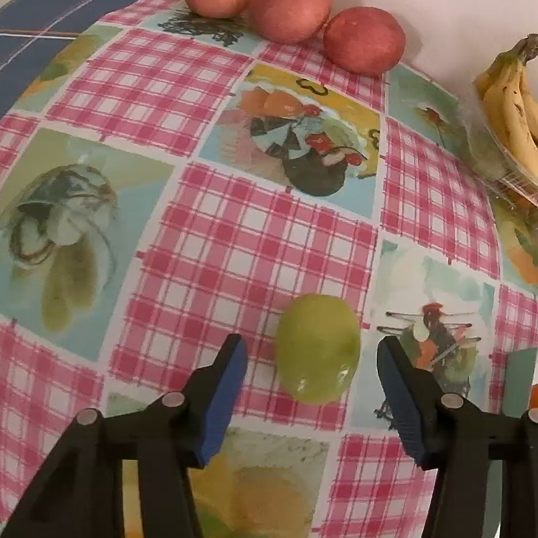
From this photo, how wide is the green fruit?
3.6 cm.

Could you estimate how far the green fruit is from the camera?
12.4 cm.

